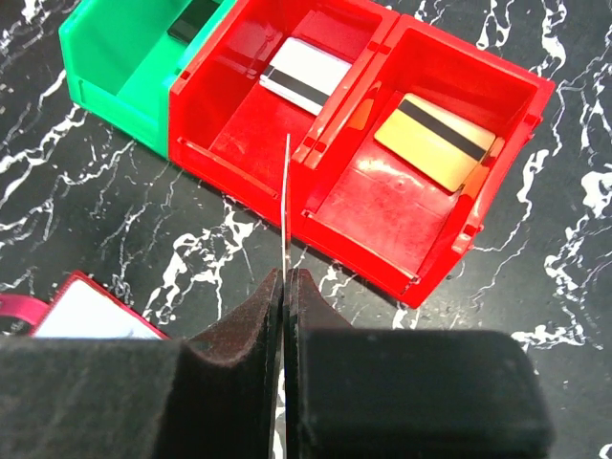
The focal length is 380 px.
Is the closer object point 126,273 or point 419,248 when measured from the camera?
point 419,248

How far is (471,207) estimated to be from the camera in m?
0.24

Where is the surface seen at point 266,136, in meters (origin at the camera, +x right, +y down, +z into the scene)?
(-0.038, -0.090, 0.351)

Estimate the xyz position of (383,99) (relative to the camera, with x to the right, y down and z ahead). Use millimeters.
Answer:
(66, -115, 323)

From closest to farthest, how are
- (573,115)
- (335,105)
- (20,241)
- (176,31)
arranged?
(335,105)
(573,115)
(20,241)
(176,31)

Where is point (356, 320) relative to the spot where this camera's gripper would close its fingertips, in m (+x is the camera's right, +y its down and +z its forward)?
(0.049, 0.055, 0.159)

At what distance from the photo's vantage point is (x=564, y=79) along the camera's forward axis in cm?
33.5

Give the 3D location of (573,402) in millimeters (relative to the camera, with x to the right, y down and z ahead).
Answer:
(198, 126, 276)

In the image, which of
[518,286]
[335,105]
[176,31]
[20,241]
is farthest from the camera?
[176,31]

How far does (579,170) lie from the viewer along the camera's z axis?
31.5 cm

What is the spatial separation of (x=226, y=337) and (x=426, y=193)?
275mm

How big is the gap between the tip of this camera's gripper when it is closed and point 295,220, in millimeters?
141

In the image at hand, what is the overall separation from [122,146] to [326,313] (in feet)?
1.13

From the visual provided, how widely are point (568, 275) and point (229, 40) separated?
0.33 m

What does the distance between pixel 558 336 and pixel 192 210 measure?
32.2 centimetres

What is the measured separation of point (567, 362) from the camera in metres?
0.28

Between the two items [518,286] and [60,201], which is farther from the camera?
[60,201]

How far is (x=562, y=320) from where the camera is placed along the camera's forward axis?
29.1 cm

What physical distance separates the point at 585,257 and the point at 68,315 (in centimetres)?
43.6

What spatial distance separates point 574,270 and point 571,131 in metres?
0.12

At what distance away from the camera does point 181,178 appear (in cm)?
35.4

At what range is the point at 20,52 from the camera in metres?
0.41

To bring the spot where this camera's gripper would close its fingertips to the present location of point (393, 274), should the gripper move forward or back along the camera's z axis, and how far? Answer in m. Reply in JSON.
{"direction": "forward", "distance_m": 0.124}

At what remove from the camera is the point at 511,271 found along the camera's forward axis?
0.30 m

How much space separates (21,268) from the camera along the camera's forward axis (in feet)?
1.15

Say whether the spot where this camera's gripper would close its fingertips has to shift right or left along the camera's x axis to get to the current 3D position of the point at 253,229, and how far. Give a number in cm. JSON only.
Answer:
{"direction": "left", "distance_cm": 3.9}

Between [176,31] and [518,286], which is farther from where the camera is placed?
[176,31]
